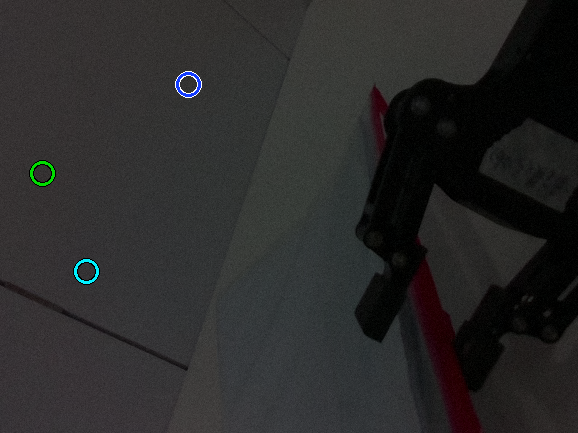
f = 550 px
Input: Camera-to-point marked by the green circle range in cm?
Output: 34.5 centimeters
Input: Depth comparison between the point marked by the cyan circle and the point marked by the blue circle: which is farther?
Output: the point marked by the blue circle
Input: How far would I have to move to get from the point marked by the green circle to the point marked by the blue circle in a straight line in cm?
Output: 15.0 centimeters
